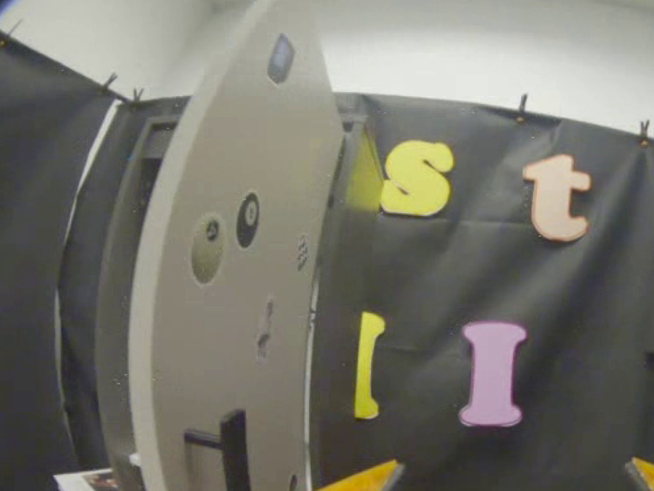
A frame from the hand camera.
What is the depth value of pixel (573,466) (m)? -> About 0.754 m.
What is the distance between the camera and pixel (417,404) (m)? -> About 0.936 m.
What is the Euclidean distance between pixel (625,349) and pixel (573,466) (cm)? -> About 36.7 cm.
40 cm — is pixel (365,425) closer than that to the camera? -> Nope.
